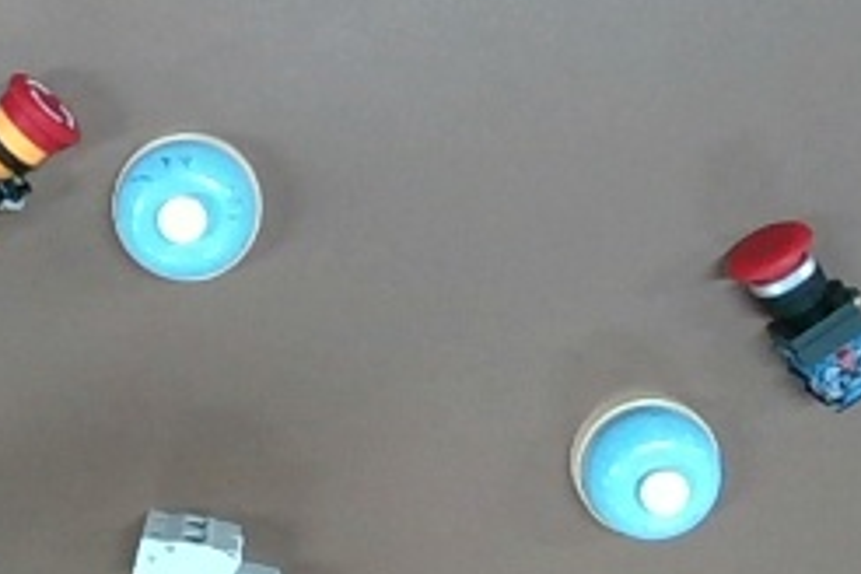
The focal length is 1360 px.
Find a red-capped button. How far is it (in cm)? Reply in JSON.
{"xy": [771, 250], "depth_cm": 56.2}
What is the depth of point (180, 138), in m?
0.57
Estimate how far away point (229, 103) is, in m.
0.58
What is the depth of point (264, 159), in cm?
58.8
